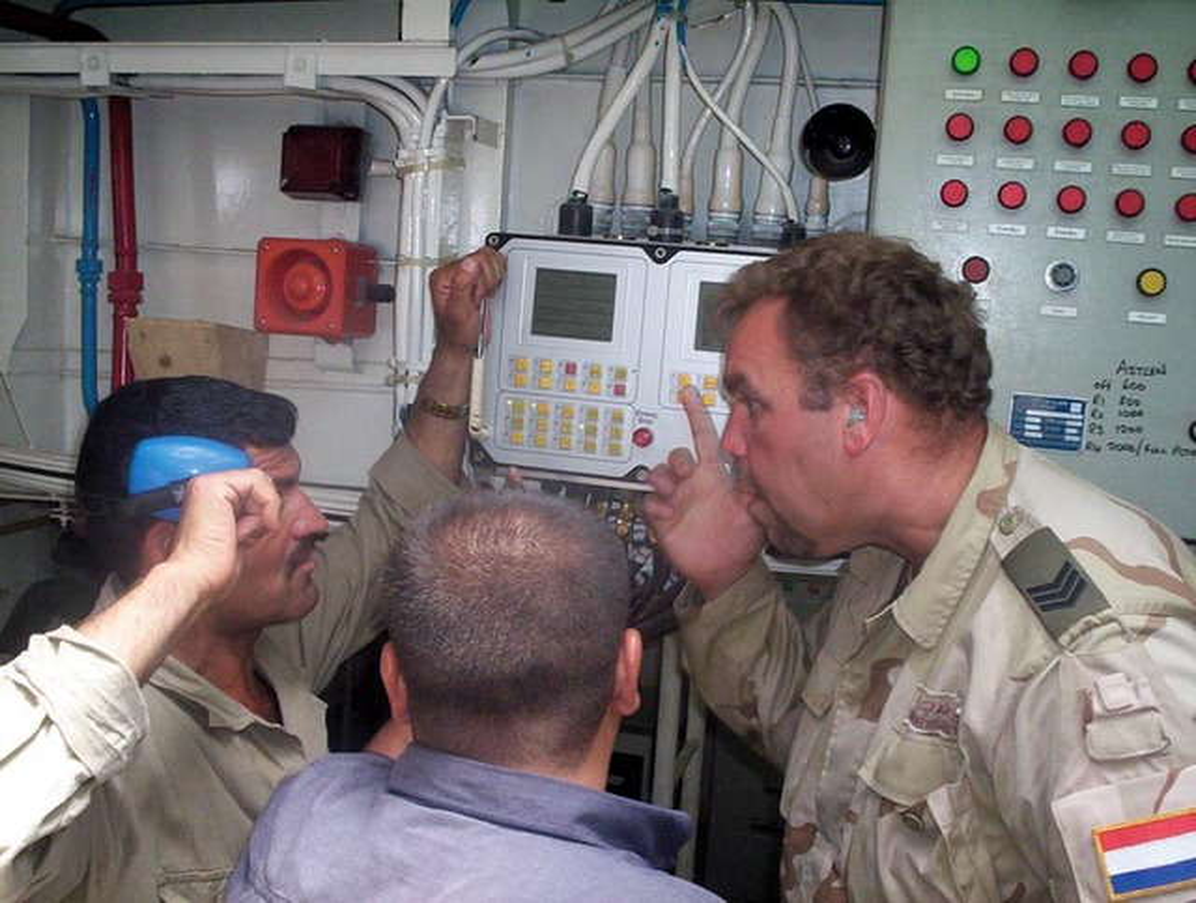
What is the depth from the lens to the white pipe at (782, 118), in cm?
185.6
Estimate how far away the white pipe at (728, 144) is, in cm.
187.9
